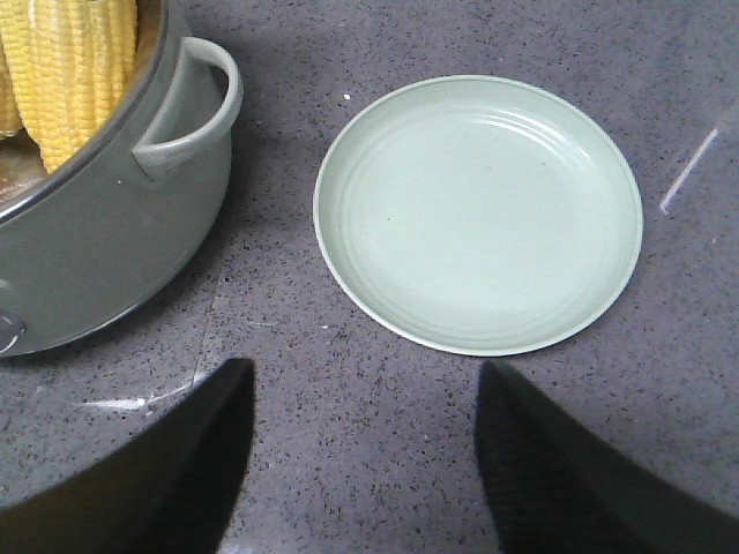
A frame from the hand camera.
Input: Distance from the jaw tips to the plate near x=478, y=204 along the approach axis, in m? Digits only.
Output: 0.253
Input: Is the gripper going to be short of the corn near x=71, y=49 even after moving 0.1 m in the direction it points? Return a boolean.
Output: true
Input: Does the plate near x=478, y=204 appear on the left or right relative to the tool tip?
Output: right
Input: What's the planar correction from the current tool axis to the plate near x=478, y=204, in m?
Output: right: 0.073, down: 0.029
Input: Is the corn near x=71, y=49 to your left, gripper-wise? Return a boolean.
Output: true
